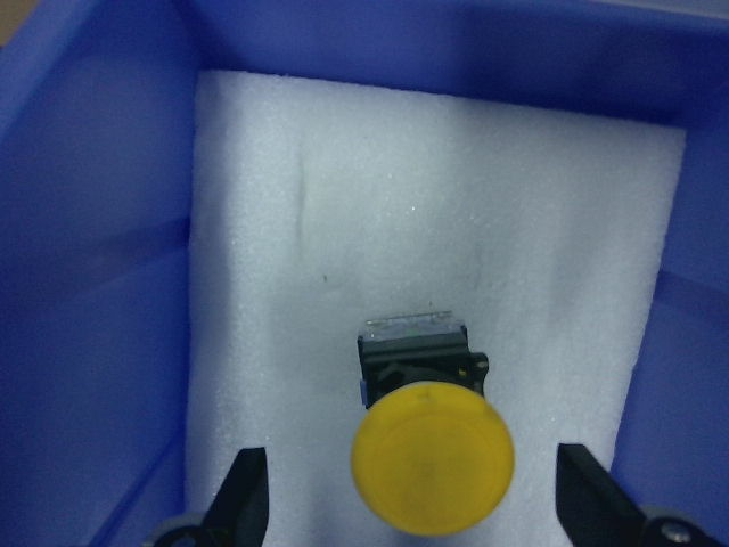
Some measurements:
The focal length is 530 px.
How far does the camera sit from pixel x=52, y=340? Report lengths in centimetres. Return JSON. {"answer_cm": 11.7}
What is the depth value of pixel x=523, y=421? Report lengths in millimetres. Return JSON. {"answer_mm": 202}
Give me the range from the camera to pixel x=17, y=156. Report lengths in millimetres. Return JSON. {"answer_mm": 99}
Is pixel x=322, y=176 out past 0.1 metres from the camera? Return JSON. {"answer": true}
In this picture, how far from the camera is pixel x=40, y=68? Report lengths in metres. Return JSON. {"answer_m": 0.104}
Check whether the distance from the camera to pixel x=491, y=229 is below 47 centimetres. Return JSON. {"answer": true}
